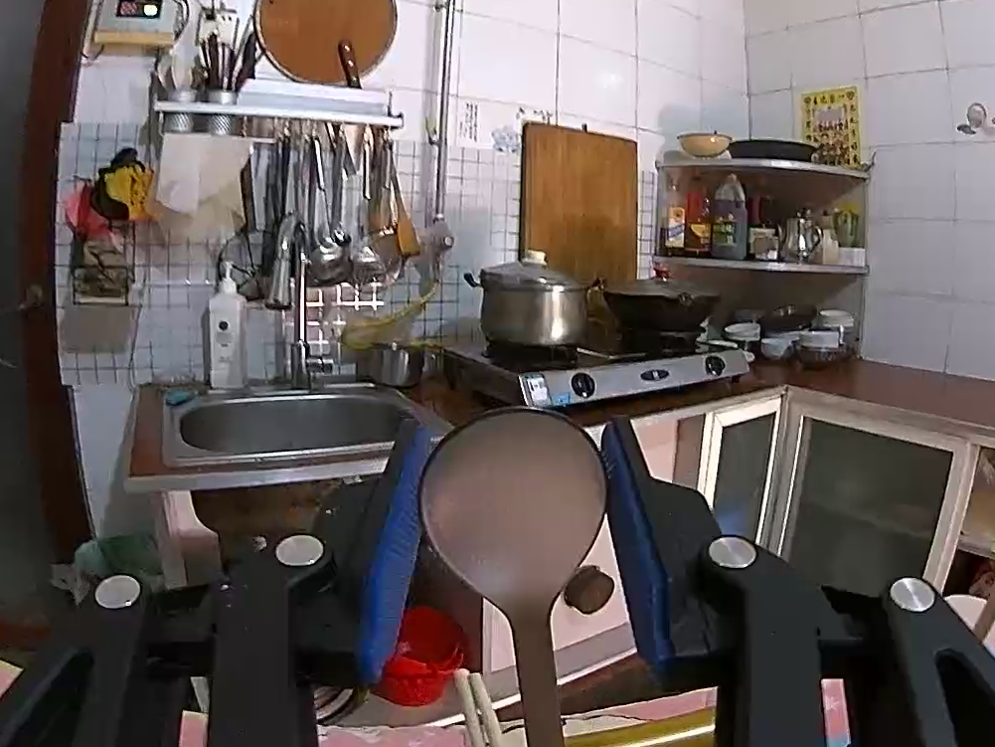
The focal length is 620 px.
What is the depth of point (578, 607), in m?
1.27
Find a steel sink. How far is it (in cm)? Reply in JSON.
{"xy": [285, 425], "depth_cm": 107.2}
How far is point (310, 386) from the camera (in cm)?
132.8
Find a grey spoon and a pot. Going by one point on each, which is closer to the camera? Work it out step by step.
Grey spoon: at (541, 688), depth ≈ 9.1 cm
Pot: at (534, 299), depth ≈ 129.7 cm
Compare the depths: 9.1 < 129.7
Answer: grey spoon
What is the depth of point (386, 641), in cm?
6.8
